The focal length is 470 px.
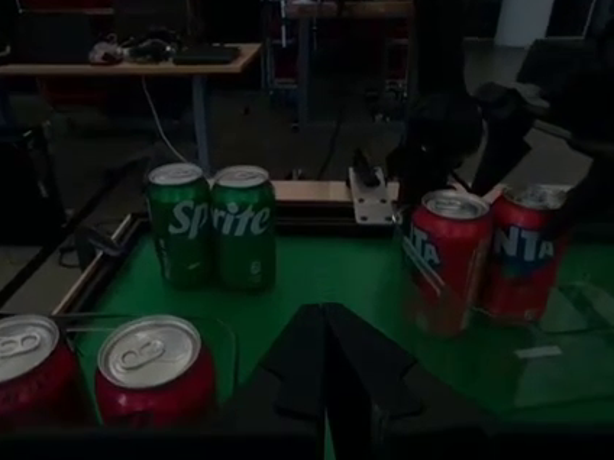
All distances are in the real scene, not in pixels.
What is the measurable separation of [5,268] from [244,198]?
2.011m

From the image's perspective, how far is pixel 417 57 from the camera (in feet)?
1.830

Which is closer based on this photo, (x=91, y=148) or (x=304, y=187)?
(x=304, y=187)

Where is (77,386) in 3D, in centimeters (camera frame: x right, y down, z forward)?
(-12.9, 8.8, 25.0)

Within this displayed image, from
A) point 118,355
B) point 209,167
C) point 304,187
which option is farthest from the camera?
point 209,167

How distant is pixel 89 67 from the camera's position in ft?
7.029

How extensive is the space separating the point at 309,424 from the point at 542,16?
560.5 cm

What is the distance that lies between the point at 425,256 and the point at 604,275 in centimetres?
27.5

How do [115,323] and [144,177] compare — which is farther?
[144,177]

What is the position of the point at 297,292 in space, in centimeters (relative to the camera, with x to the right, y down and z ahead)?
(-1.1, 6.8, 50.4)

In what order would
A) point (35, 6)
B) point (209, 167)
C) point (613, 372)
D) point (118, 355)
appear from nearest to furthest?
point (118, 355)
point (613, 372)
point (209, 167)
point (35, 6)

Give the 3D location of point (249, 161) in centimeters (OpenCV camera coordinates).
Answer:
(-35.6, -42.0, 287.3)

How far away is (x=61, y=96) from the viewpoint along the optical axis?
3.234m

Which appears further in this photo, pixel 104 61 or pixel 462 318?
pixel 104 61

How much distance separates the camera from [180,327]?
259 millimetres

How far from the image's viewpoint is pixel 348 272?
0.539 m

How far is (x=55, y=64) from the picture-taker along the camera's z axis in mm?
2193

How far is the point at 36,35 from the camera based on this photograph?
2.320m

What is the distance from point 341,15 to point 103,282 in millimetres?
2168

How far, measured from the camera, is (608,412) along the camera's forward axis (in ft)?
1.228

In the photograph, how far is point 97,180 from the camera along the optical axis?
2690 mm

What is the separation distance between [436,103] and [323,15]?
6.703ft

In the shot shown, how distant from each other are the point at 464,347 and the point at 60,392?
0.337 meters
